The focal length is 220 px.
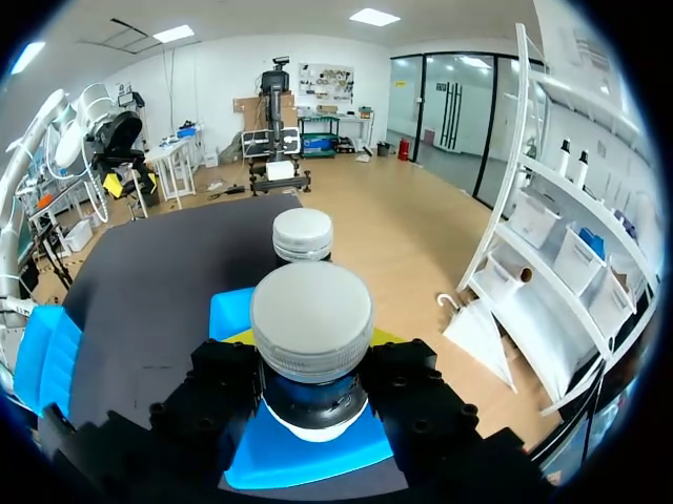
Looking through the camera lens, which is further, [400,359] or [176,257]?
[176,257]

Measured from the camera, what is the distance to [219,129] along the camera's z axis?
10.626ft

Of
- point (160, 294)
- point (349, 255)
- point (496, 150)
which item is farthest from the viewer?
point (496, 150)

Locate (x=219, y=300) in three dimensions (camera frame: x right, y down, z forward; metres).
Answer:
(-0.129, 0.068, 0.246)

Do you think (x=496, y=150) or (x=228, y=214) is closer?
(x=228, y=214)

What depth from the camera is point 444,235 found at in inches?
74.26

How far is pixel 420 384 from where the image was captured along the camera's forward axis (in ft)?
0.202

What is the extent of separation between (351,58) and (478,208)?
3.521 metres

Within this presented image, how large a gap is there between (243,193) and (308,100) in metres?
2.427

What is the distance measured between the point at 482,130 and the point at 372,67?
2.545 metres

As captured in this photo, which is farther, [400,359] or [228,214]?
[228,214]

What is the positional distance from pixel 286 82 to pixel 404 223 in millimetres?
1898

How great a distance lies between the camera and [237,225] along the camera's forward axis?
51.4 cm

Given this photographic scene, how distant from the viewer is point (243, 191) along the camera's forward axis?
248.8cm

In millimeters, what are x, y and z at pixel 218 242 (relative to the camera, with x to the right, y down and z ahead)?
(-235, -9, 457)

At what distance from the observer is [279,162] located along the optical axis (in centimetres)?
231.2

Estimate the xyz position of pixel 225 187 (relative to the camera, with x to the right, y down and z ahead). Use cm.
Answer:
(-126.0, -75.0, 258.6)

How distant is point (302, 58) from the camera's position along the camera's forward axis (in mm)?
2910

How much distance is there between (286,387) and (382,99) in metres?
5.024

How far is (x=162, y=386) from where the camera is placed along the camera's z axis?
194 mm

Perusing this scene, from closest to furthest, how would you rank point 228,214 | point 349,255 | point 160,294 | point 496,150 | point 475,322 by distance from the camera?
point 160,294 < point 228,214 < point 475,322 < point 349,255 < point 496,150

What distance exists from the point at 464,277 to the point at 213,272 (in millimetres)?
1419

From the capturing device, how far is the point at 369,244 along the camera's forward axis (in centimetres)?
176.9
